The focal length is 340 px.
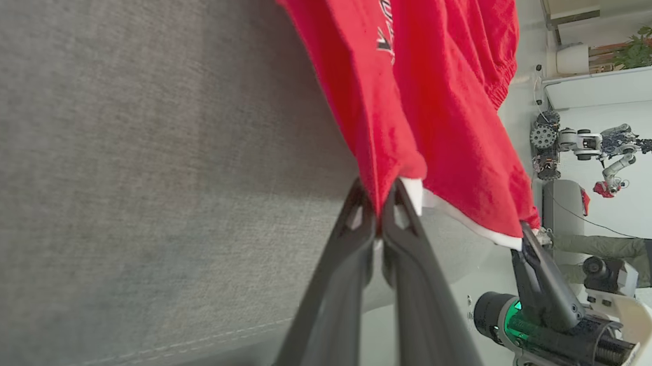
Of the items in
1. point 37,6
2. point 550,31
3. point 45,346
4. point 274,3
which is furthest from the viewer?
point 550,31

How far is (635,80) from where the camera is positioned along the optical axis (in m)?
2.227

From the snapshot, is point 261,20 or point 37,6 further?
point 261,20

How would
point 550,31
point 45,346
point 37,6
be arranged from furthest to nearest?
1. point 550,31
2. point 45,346
3. point 37,6

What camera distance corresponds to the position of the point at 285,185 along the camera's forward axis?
0.153 meters

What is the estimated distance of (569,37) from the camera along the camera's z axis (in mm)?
3046

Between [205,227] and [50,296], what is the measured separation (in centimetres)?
4.6

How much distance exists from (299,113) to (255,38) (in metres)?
0.035

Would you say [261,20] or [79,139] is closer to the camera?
[79,139]

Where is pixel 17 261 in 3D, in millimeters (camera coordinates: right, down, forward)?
(-79, 20, 95)

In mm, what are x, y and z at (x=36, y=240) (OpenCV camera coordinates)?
(-75, 15, 97)

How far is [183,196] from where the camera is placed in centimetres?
12.2

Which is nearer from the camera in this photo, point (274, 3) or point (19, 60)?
point (19, 60)

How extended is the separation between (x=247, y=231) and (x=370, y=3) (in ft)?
0.342

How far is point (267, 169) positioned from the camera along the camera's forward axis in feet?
0.471

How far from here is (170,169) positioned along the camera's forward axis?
0.382 feet

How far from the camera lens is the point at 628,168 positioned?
7.679ft

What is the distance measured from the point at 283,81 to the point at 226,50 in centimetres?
2.6

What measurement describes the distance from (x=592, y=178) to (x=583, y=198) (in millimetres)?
169

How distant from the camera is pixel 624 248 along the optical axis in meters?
1.939

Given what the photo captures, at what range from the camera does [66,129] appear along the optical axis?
0.308 ft

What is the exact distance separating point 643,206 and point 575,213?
55.9 centimetres

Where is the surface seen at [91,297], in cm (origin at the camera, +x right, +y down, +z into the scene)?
(-7.1, 3.5, 11.2)
